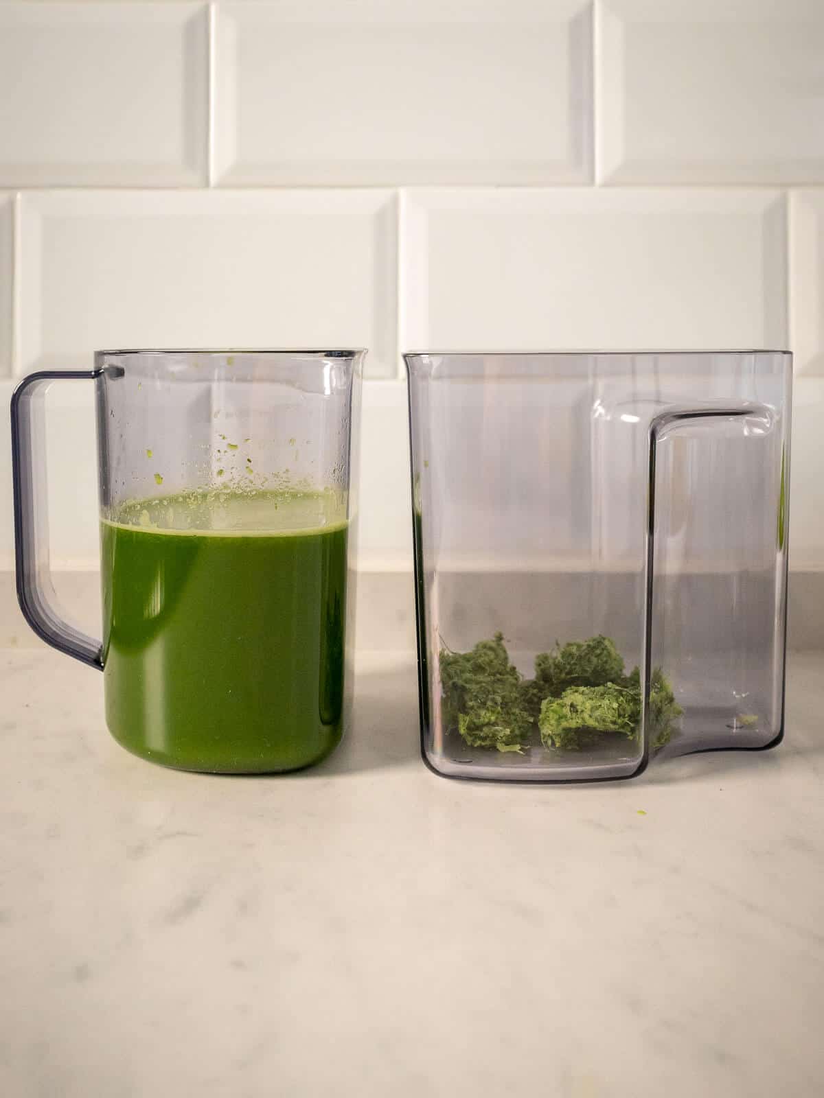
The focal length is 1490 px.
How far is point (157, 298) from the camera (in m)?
0.612
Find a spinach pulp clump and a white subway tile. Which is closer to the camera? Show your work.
Spinach pulp clump: pixel (551, 698), depth: about 44.5 cm
White subway tile: pixel (592, 268), depth: about 60.7 cm
Compare the depths: 44.5 < 60.7
Closer: spinach pulp clump
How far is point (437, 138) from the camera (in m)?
0.602
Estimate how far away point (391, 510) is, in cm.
62.3
